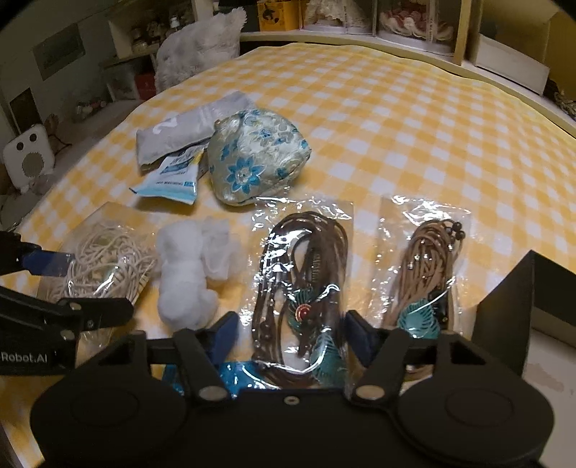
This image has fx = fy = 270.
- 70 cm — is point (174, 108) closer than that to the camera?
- yep
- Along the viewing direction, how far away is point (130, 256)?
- 16.2 cm
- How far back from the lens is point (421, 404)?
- 4.8 cm
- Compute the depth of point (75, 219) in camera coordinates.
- 22.1 cm
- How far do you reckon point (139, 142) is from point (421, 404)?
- 31.9 cm
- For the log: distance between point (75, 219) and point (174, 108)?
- 19.6 cm
